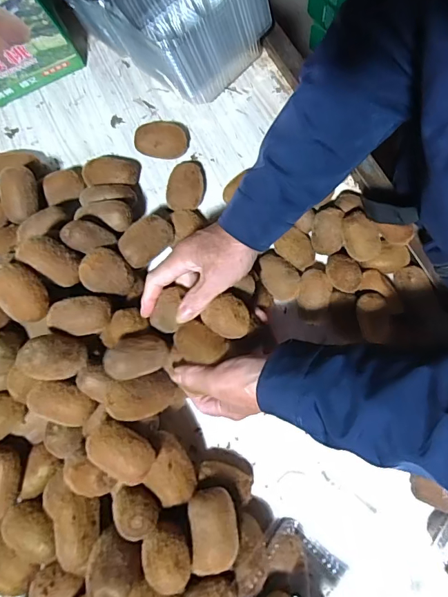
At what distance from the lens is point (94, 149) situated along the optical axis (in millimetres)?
587

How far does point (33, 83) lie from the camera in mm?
598

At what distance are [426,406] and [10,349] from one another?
0.398 metres

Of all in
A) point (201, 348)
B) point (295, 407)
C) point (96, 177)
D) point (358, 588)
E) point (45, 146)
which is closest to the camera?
point (295, 407)

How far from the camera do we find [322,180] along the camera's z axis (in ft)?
1.258

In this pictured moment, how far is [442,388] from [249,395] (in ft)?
0.518

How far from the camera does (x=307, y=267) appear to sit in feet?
1.635

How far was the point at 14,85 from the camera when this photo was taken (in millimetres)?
590

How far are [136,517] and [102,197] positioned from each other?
1.120 ft

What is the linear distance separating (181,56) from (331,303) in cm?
33.7

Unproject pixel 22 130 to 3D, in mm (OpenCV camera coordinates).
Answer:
(-296, -258, 610)

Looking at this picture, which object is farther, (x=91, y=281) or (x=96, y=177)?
(x=96, y=177)

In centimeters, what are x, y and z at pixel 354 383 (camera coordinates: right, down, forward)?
(10.6, 6.2, 33.7)

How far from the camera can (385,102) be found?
333 mm

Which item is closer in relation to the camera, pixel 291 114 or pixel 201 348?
pixel 291 114

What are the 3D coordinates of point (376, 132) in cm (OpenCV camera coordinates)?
(15.1, -16.5, 36.3)

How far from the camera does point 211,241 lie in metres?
0.404

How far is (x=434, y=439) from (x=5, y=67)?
0.667 metres

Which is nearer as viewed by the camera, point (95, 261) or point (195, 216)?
point (95, 261)

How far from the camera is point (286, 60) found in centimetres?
51.2

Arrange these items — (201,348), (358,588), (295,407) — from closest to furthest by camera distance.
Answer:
(295,407)
(201,348)
(358,588)

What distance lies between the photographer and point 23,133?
0.609 m

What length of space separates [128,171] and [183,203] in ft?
0.300
